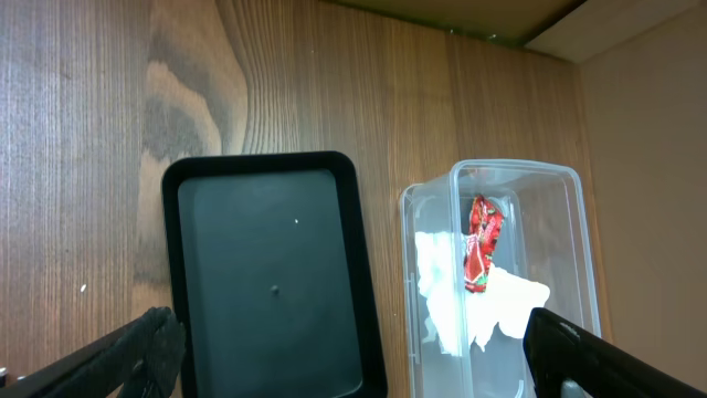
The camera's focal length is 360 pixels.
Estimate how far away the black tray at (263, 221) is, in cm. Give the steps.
True size ≈ 19.8 cm
Edge pixels: (173, 289), (368, 268)
Size in pixels = √((368 - 173)² + (289 - 268)²) = 196 px
Distance from the camera = focal length · true size / size in pixels = 360 · 19.8 / 196 = 36.4 cm
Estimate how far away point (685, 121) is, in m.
0.466
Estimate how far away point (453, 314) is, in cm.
36.8
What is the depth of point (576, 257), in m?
0.436
